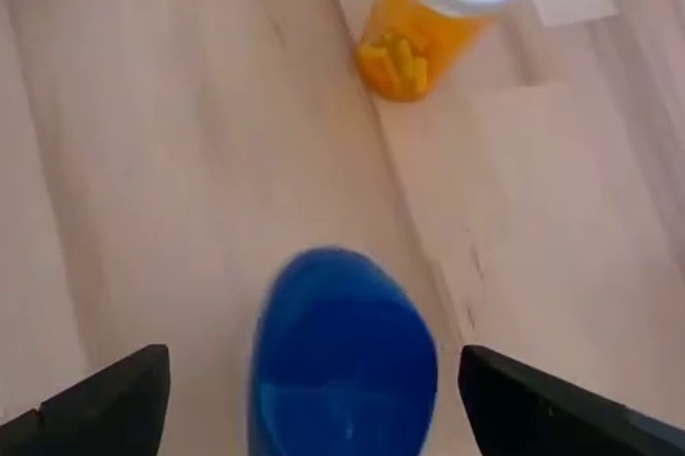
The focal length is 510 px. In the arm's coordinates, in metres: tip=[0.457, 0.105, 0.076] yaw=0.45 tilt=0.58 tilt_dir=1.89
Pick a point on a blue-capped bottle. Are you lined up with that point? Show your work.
Blue-capped bottle: at (343, 385)
Going straight down, the gripper lands at: (322, 362)
Error right in the picture ~ 0.003 m
Error up in the picture ~ -0.005 m
Picture right, in the arm's axes = (cos(yaw), sin(yaw)) = (cos(0.45), sin(0.45)) = (0.900, 0.435)
Picture up, in the arm's axes = (-sin(yaw), cos(yaw)) = (-0.435, 0.900)
Move = error right * picture right + error up * picture up = 0.003 * (0.900, 0.435) + (-0.005) * (-0.435, 0.900) = (0.005, -0.003) m
Goal = tip + move = (0.457, 0.105) + (0.005, -0.003) = (0.462, 0.102) m
Distance to move = sqrt(0.005**2 + (-0.003)**2) = 0.006 m
Lined up (within 0.02 m)? 0.006 < 0.02, so yes
